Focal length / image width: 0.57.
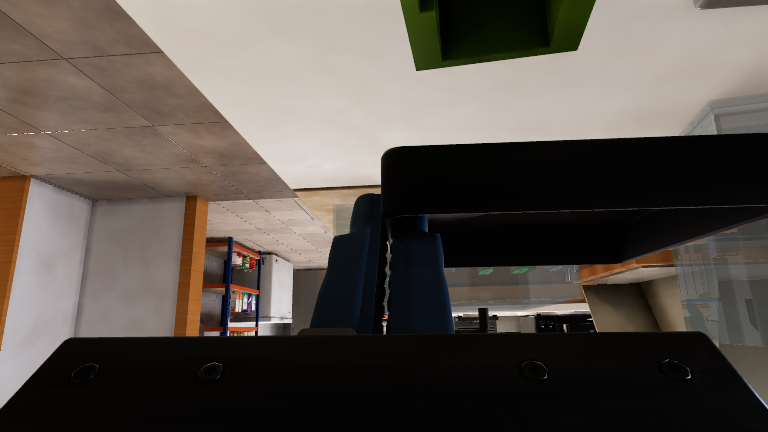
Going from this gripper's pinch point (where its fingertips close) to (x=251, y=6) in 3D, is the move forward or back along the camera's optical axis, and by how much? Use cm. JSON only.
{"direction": "forward", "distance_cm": 6.5}

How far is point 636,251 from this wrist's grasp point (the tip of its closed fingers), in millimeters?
131

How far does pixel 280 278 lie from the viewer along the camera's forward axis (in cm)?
576.0

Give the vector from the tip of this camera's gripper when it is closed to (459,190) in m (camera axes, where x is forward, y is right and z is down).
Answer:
(-0.036, 0.019, -0.008)

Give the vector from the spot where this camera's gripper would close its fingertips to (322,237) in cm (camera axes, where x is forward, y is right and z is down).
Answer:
(462.5, -65.9, 22.9)

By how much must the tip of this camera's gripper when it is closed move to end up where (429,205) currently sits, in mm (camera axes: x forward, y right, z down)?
(-36, 11, -3)

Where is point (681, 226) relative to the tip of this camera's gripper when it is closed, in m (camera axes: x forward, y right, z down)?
(0.016, 0.117, 0.004)

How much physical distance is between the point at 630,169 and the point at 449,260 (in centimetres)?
12.4

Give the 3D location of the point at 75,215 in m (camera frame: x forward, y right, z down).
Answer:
(3.126, -2.151, -0.003)

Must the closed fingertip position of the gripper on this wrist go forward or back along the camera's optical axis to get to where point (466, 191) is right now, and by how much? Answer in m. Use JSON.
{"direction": "back", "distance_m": 0.036}

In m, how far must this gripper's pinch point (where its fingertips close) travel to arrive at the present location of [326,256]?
5.943

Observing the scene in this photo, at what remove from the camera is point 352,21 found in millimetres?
241

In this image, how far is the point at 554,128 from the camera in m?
0.379

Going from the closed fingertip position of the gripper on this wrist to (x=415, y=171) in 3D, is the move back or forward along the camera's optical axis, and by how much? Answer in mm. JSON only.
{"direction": "back", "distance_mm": 33}

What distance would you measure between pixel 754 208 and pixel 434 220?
0.119 metres

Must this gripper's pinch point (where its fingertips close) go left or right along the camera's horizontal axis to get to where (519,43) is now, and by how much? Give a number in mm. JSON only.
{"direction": "right", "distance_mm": 46}

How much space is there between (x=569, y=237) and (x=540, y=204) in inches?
5.01

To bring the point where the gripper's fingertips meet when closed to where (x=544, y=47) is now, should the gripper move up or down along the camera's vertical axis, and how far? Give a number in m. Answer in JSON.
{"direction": "up", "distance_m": 0.060}

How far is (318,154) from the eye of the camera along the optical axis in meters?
0.423

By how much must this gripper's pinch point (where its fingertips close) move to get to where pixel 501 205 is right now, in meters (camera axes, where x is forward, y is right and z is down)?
(-0.038, 0.031, -0.003)
